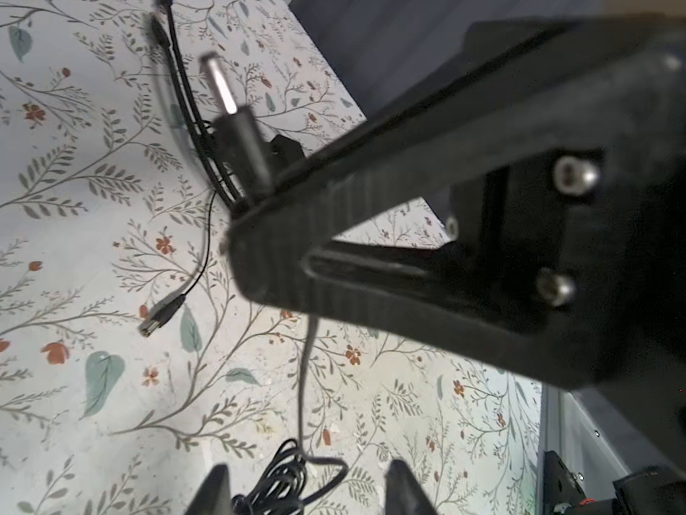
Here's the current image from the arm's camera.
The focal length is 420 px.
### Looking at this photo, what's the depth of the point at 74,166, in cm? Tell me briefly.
From the viewpoint of this photo, the point at 74,166 is 25.7 centimeters away.

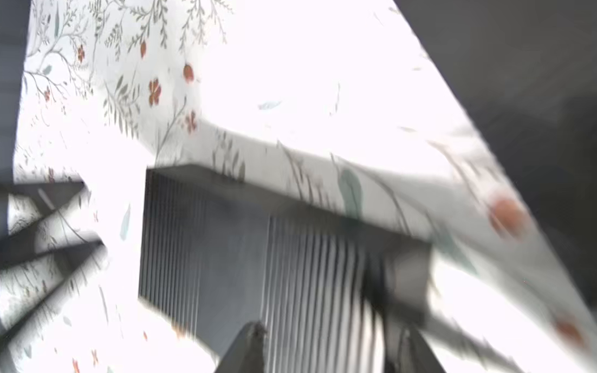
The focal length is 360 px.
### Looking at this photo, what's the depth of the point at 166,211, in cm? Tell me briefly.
From the viewpoint of this photo, the point at 166,211 is 18.0 centimeters away.

